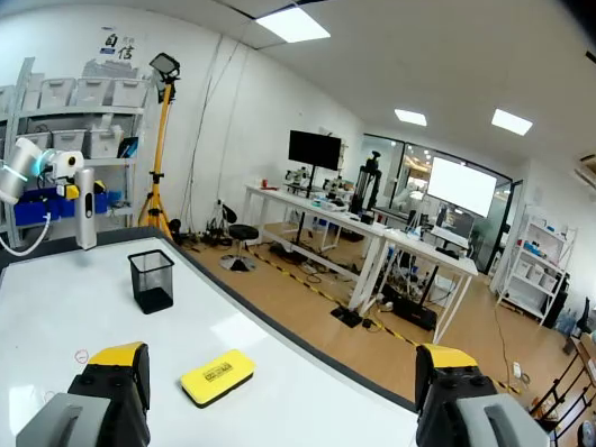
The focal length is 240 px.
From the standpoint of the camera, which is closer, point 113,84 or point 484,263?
point 113,84

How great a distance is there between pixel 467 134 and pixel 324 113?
2.89m

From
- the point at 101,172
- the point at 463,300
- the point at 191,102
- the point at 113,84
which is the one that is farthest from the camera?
the point at 463,300

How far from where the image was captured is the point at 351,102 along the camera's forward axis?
4.33 meters

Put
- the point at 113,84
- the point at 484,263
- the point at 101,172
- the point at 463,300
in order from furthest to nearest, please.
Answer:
the point at 484,263 > the point at 463,300 > the point at 101,172 > the point at 113,84

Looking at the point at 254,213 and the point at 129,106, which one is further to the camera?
the point at 254,213

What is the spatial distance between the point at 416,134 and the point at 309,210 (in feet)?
15.07

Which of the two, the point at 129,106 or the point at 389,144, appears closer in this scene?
the point at 129,106

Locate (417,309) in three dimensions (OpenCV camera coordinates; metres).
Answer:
(1.203, 0.818, 2.025)

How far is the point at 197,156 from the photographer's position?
252.5 centimetres

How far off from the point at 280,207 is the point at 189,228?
66.59 inches

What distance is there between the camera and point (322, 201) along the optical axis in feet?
7.03

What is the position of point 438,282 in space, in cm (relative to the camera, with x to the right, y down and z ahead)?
(164.3, 64.2, 235.6)

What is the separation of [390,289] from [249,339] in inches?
91.88

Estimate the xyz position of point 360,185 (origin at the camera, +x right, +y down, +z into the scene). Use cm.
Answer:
(113.1, -69.3, 417.3)

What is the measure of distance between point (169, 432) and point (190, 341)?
0.18 m

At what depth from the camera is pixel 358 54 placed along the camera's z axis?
7.802 feet

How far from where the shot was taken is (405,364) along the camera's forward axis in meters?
1.34

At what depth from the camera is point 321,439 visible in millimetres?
212

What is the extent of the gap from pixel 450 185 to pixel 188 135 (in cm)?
268.7

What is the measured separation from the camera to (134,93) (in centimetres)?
128.4

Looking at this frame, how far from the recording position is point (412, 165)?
17.207 ft

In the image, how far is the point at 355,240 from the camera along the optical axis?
418.1 cm
